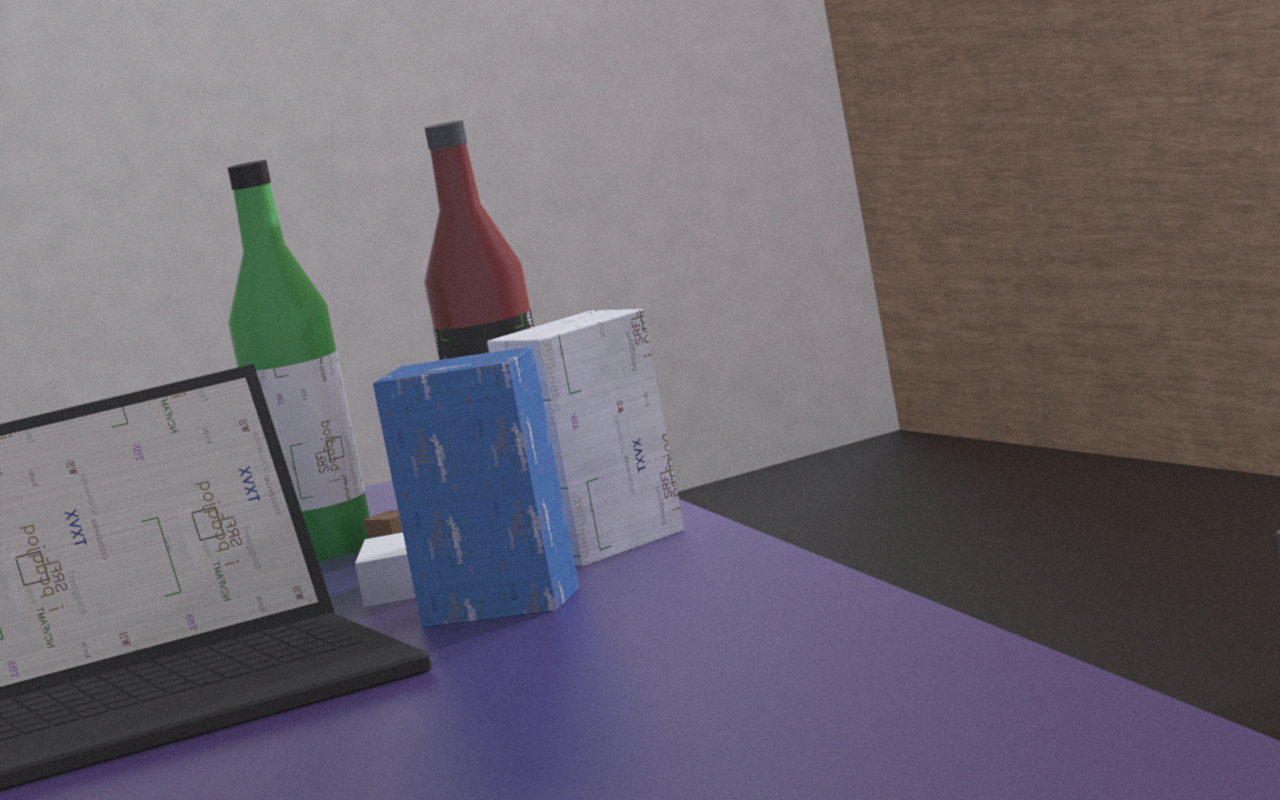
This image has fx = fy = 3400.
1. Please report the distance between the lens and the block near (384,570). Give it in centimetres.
roughly 236 centimeters
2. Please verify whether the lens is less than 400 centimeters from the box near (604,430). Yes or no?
yes
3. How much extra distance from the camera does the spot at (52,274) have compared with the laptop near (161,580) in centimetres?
roughly 372 centimeters
